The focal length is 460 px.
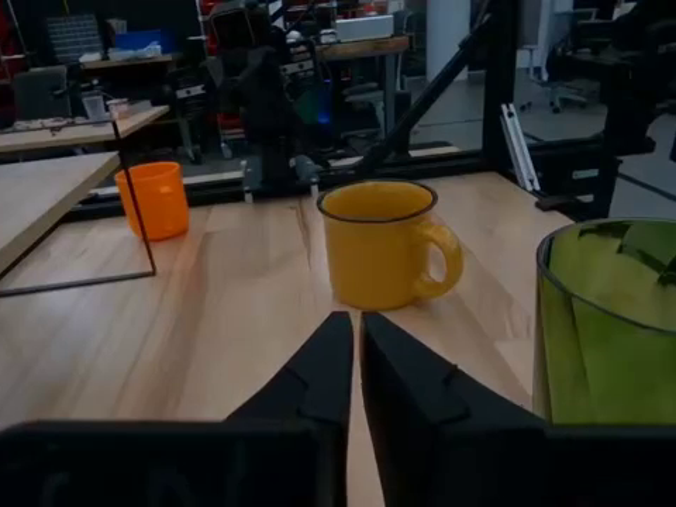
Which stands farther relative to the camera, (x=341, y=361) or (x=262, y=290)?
(x=262, y=290)

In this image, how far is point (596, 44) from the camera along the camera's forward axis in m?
0.799

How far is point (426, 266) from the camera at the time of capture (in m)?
0.428

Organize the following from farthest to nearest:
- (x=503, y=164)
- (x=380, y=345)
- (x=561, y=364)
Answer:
(x=503, y=164), (x=561, y=364), (x=380, y=345)

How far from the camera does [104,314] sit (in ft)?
1.520

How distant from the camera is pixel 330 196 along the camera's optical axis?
0.449 meters

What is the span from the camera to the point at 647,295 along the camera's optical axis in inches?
7.97

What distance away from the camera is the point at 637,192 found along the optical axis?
280.5cm

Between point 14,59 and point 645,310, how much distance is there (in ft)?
17.360

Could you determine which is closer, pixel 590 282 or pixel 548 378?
pixel 548 378

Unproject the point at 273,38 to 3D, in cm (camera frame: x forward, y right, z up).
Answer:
(56.4, -8.0, 26.6)

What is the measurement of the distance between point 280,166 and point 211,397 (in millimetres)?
464

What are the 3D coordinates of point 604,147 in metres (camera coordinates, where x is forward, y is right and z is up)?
(0.778, 0.446, 0.178)

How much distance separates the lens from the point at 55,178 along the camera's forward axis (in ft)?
1.293

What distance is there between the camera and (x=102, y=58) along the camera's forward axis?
3.960 meters

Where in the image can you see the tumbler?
(656,324)

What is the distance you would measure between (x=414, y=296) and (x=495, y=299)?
7.8cm

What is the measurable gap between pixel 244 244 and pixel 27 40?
15.888 ft
